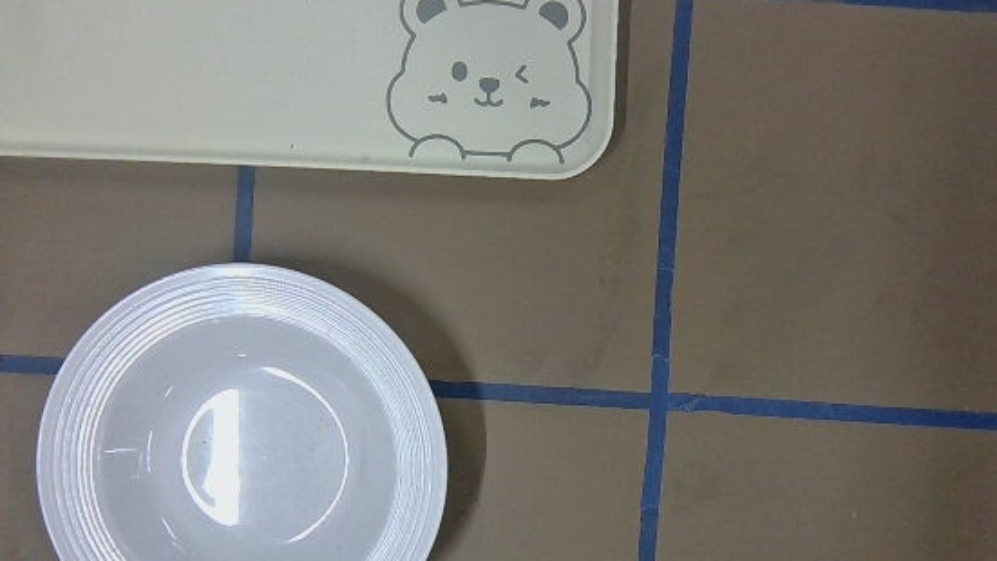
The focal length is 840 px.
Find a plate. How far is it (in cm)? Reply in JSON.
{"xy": [243, 465], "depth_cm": 48.0}
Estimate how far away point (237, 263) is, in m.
0.451
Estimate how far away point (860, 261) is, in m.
0.486
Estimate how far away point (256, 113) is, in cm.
47.9
